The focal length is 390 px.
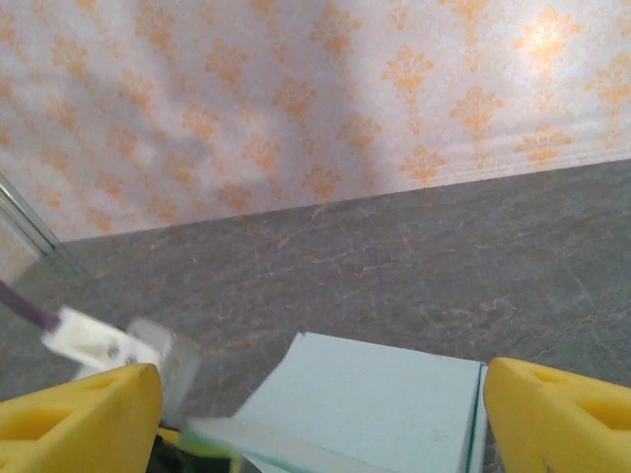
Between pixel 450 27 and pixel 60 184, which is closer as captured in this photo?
pixel 450 27

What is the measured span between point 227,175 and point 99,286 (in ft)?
0.838

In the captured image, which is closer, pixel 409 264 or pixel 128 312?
pixel 409 264

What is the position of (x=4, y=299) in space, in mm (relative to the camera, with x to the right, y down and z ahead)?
(-150, 31, 181)

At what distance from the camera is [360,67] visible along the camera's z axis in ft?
1.482

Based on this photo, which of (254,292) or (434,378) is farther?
(254,292)

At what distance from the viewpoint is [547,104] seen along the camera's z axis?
1.435 ft

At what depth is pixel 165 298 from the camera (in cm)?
50.5

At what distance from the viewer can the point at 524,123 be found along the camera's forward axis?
45.4cm

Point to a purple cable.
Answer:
[28,308]

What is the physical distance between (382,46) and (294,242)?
10.27 inches

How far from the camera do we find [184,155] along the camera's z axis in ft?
1.883

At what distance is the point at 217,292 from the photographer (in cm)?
48.2

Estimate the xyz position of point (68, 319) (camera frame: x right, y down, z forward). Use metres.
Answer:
(-0.127, 0.044, 0.193)

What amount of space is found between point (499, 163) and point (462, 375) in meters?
0.318

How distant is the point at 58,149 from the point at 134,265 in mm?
229

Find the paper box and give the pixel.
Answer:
[375, 399]

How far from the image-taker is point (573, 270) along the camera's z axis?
1.156ft

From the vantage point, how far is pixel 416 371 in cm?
27.8
